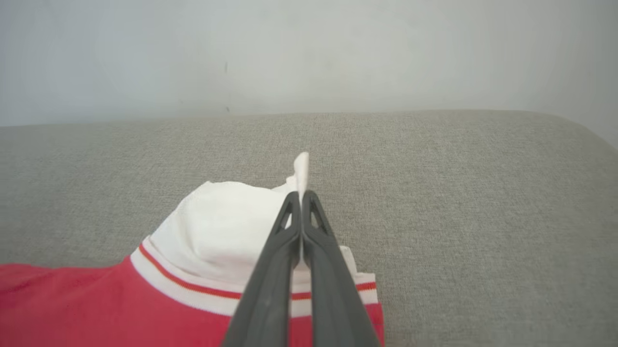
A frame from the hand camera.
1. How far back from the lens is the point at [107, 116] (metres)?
0.501 metres
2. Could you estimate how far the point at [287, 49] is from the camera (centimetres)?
38.4 centimetres
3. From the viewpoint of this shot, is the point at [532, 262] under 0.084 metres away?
no
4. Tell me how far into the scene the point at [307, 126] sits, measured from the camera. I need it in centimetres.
28.2 centimetres
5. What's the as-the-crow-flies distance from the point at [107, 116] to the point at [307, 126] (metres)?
0.489 metres
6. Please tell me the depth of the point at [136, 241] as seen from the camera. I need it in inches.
7.1 inches
